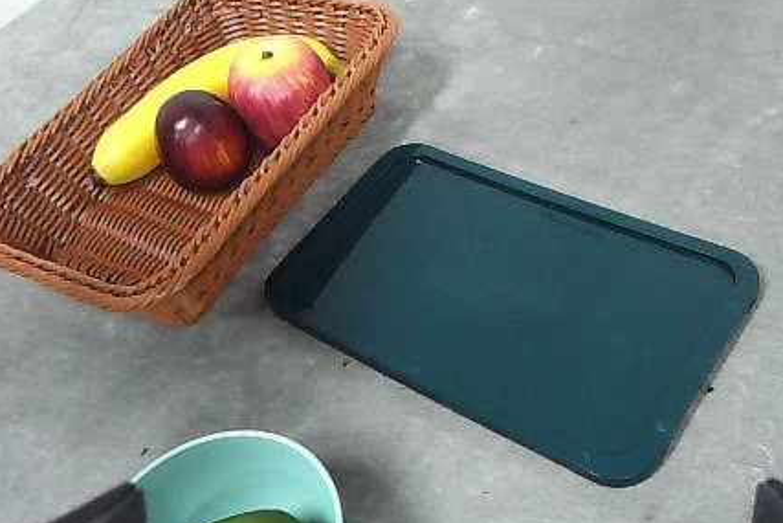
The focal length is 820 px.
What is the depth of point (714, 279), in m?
0.47
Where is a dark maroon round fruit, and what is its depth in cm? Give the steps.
Pixel: (204, 142)
Opposite edges: (203, 90), (203, 189)
Apparent size = 189 - 90 = 99 px
Actual size ≈ 6.5 cm
Distance = focal length * actual size / apparent size = 820 * 6.5 / 99 = 53.8 cm
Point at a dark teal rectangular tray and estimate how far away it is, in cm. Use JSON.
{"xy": [571, 322], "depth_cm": 46.9}
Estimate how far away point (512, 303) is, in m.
0.48
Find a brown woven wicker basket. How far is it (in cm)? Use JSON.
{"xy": [151, 246], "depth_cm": 55.5}
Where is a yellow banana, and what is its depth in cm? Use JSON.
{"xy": [127, 155], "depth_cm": 56.8}
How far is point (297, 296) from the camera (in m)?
0.51
